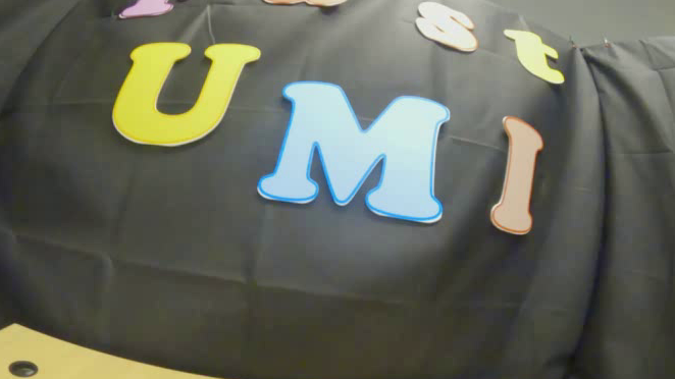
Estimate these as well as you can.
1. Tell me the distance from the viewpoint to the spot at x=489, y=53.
Around 92.3 cm
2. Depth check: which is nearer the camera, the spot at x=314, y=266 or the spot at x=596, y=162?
The spot at x=314, y=266
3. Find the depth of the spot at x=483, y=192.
Around 77.8 cm
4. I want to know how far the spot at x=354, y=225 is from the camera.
Around 71.7 cm
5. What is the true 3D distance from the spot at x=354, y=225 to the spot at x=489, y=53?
Around 80.9 cm
